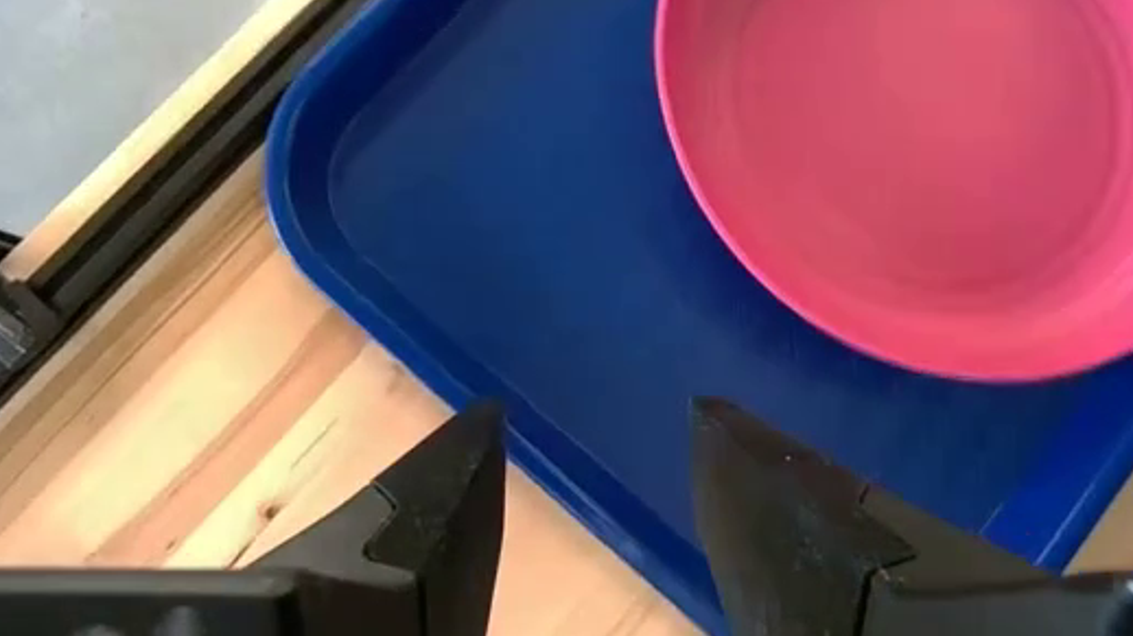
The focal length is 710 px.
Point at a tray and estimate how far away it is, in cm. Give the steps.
Pixel: (488, 221)
Endpoints: (345, 29), (1086, 535)
Apparent size = √((1086 − 345)² + (535 − 29)²) = 897 px
Real size ≈ 35.5 cm
Depth = focal length × real size ÷ apparent size = 710 × 35.5 ÷ 897 = 28.1 cm
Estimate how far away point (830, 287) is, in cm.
28.1
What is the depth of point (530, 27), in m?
0.316
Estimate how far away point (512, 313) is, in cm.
29.7
